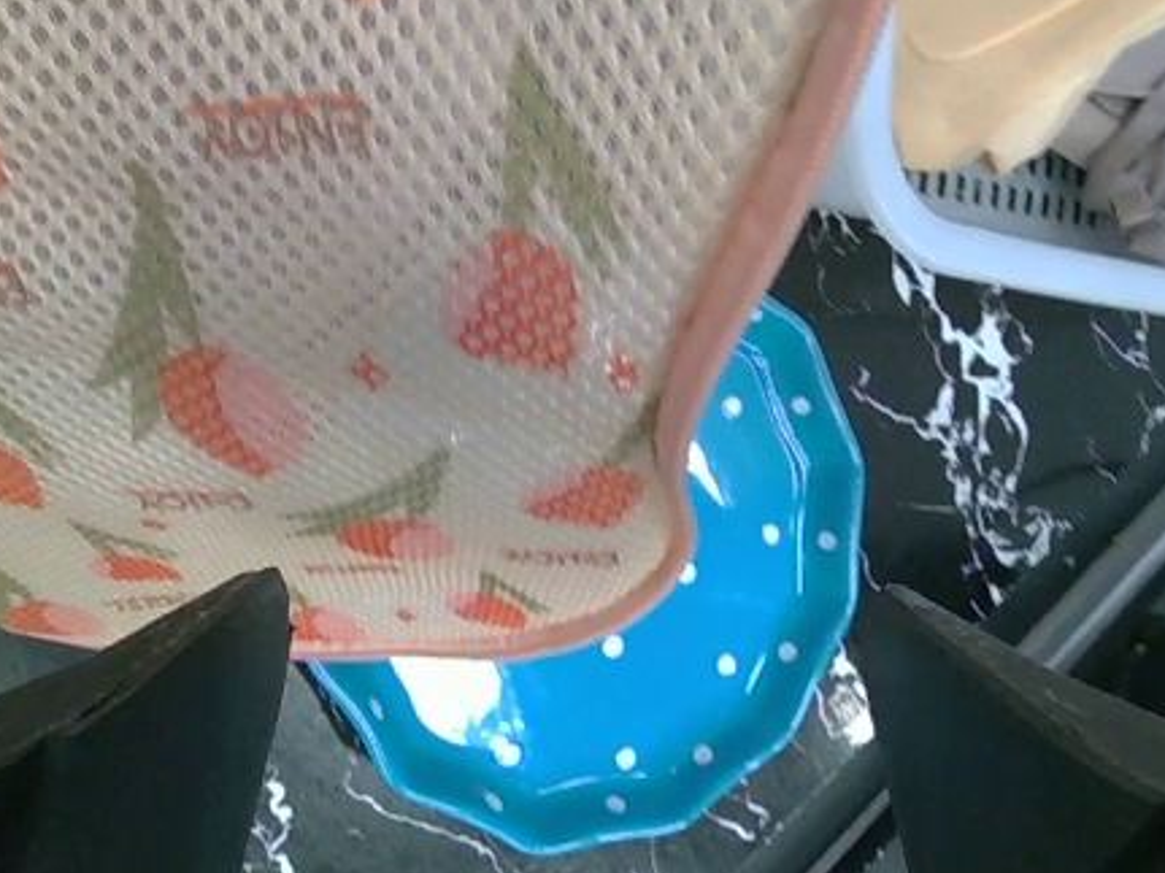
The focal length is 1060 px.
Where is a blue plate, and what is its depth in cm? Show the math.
Location: (617, 739)
Edge pixels: (428, 803), (859, 459)
Span in pixels = sqrt((859 - 428)^2 + (803 - 459)^2) = 551 px
True span: about 18.6 cm
Distance from the camera = focal length * true span / span in pixels = 1060 * 18.6 / 551 = 35.8 cm
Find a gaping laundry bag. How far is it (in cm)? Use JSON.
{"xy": [304, 193], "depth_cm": 12.1}
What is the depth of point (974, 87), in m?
0.337
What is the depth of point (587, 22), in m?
0.103
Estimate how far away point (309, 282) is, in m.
0.130
